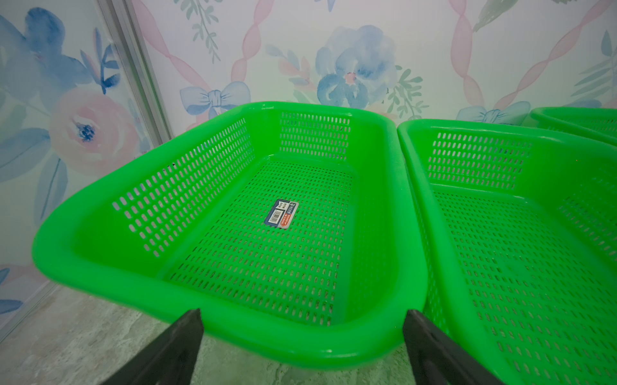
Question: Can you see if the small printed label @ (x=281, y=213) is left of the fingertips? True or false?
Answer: true

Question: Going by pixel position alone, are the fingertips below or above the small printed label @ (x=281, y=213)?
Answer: In the picture, the fingertips are below the small printed label @ (x=281, y=213).

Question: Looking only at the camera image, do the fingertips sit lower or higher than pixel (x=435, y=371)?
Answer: In the camera image, the fingertips appear higher than pixel (x=435, y=371).

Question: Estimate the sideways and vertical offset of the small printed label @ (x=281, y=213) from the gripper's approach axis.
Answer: Move the gripper 1.3 in to the left and 2.8 in down.

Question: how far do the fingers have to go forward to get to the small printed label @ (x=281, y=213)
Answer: Still 7.9 in.

